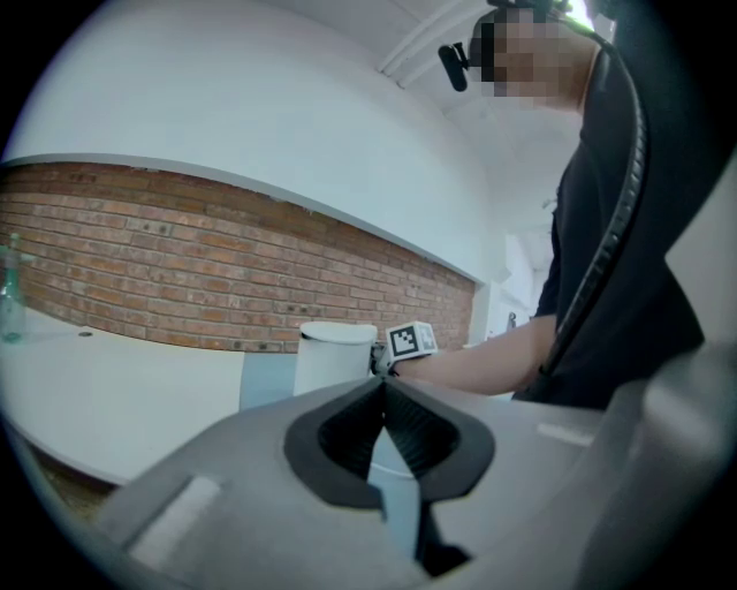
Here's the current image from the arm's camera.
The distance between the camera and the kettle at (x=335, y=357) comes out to 0.3 m.
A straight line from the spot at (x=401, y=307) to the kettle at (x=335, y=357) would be 0.9 m long.
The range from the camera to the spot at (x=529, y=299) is 4.2 m.
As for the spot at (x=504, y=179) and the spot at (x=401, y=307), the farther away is the spot at (x=504, y=179).
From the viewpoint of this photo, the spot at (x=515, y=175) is 1.6 m away.
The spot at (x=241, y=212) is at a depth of 0.6 m.
